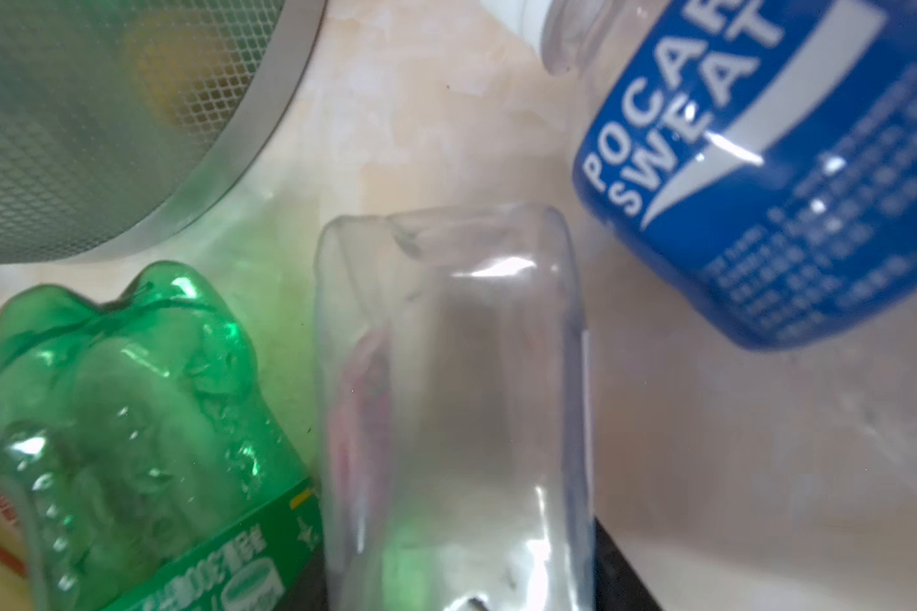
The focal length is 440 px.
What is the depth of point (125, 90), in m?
0.107
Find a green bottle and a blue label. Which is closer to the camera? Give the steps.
Green bottle: at (133, 446), depth ~ 9.7 cm
Blue label: at (854, 101), depth ~ 4.8 cm
Depths: 4.8 < 9.7
Answer: blue label
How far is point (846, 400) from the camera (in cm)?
10.2
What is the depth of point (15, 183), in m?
0.109
